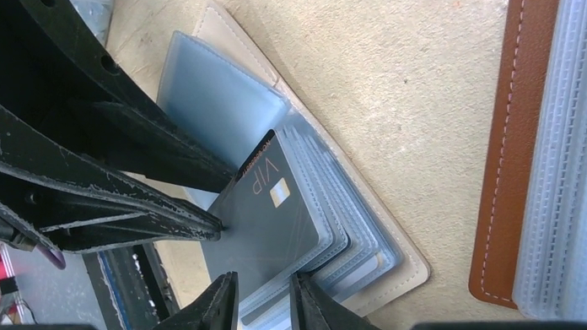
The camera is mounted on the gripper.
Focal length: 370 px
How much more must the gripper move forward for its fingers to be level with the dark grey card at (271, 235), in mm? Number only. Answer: 21
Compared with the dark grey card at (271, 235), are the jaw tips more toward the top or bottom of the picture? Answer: bottom
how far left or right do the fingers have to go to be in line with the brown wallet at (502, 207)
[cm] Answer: right by 7.1
